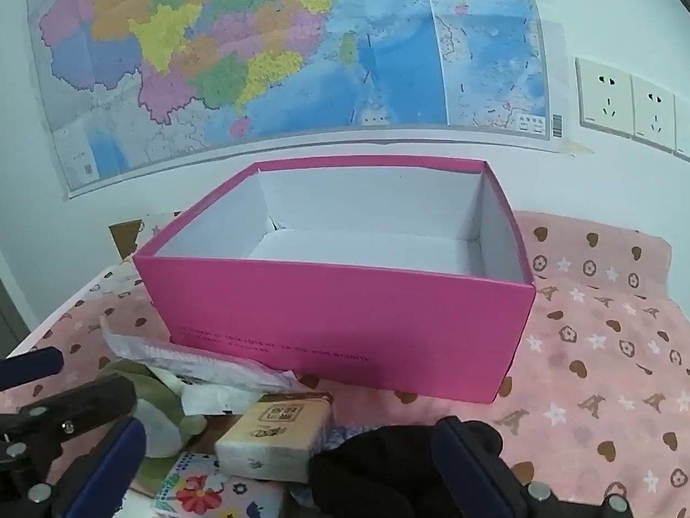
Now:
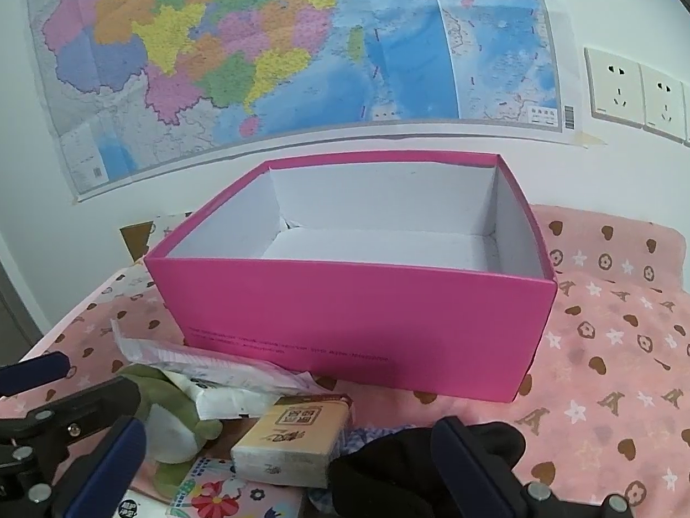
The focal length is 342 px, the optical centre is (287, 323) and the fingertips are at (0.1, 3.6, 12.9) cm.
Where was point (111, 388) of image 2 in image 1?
[106, 385]
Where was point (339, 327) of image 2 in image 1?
[322, 328]
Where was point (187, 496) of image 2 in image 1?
[172, 490]
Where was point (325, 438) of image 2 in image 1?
[306, 434]
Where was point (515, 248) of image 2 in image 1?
[498, 253]
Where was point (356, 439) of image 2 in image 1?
[337, 436]
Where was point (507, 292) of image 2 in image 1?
[489, 296]
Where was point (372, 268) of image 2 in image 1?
[355, 275]
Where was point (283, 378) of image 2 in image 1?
[267, 376]
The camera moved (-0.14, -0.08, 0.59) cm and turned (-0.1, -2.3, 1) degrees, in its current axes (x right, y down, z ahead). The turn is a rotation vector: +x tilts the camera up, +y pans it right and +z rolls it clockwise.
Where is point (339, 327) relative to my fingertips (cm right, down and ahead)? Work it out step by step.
In image 1: (322, 328)
Lens distortion: small
Corrected for the turn = (322, 328) rotated by (0.1, 2.3, -1) degrees = (336, 327)
Shift in x = 336 - 339 = -3 px, too small to triangulate
Depth by eye ≈ 21.3 cm
Right of the camera = (x - centre x) * depth / focal length = (339 - 287) * 21.3 / 342 = 3.2 cm
Down from the camera = (y - centre y) * depth / focal length = (327 - 323) * 21.3 / 342 = 0.2 cm
From the fingertips = (right, down, depth) - fingertips = (3.2, 0.2, 21.3) - (0.1, 3.6, 12.9) = (3.1, -3.4, 8.4) cm
Between the fingers? no
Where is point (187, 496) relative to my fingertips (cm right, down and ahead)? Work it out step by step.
In image 1: (172, 490)
Lens distortion: too large to triangulate
Depth by eye ≈ 17.0 cm
Right of the camera ≈ -5.6 cm
Down from the camera ≈ 9.8 cm
From the fingertips = (right, down, depth) - fingertips = (-5.6, 9.8, 17.0) - (0.1, 3.6, 12.9) = (-5.7, 6.2, 4.1) cm
Between the fingers? no
